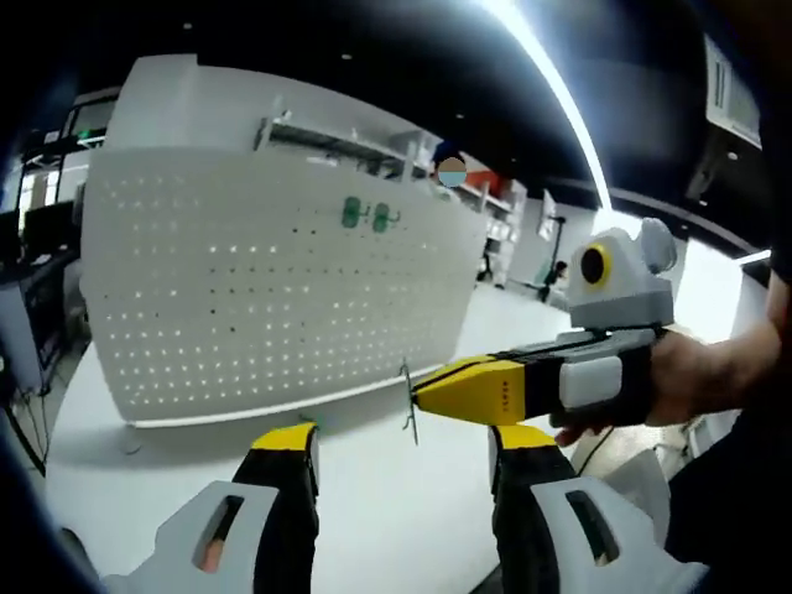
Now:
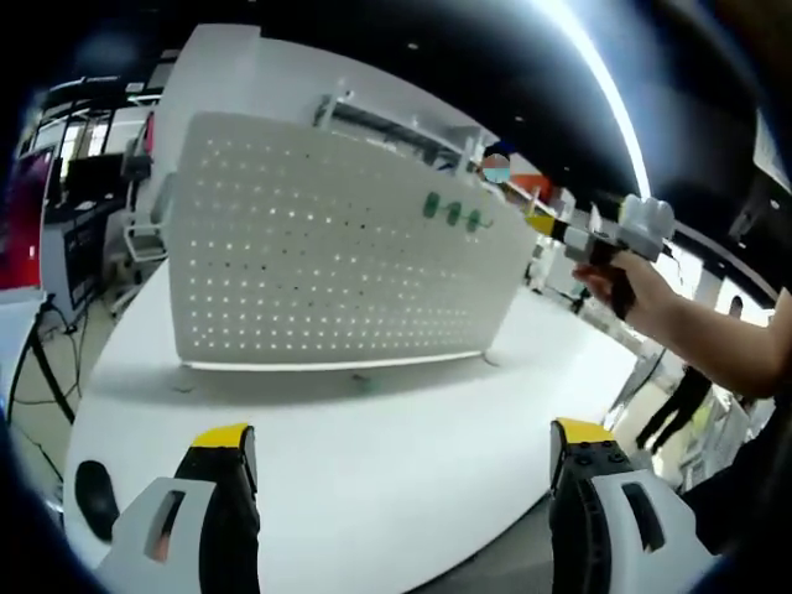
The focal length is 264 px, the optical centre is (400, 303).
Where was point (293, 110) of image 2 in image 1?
[234, 138]
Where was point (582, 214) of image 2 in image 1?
[535, 202]
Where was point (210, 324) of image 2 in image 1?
[140, 381]
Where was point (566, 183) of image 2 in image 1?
[515, 174]
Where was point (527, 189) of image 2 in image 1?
[477, 187]
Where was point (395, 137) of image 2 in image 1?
[337, 153]
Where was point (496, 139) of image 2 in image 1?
[439, 140]
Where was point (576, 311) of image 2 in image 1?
[543, 299]
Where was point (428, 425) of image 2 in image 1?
[390, 461]
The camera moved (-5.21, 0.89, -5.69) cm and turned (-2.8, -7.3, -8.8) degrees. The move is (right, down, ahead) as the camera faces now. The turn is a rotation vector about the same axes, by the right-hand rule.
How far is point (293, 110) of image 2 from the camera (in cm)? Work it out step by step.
Match in image 1: (234, 138)
Lens distortion: too large to triangulate
Estimated depth ≈ 193.1 cm
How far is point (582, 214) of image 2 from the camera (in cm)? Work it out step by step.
Match in image 1: (535, 202)
Lens distortion: too large to triangulate
Estimated depth ≈ 434.2 cm
